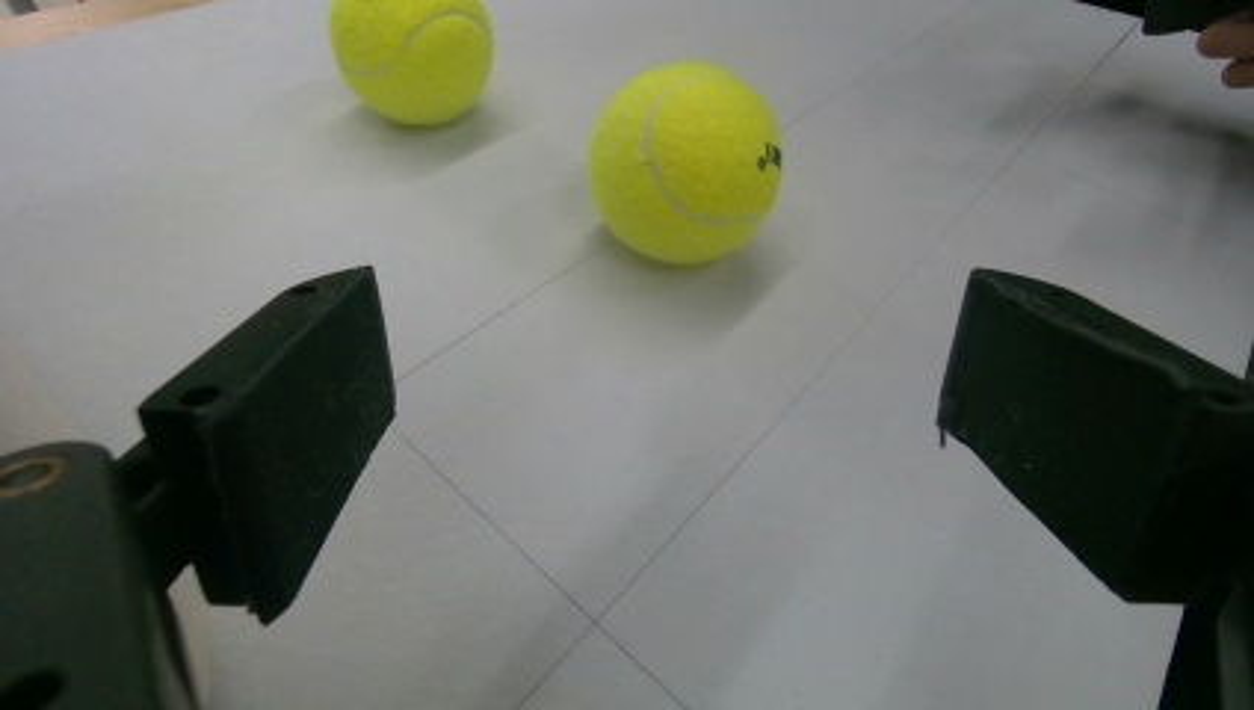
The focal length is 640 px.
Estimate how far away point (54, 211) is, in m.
0.22
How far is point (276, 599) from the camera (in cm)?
7.0
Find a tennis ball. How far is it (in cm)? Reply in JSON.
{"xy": [684, 155], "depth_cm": 19.1}
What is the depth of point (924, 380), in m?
0.21
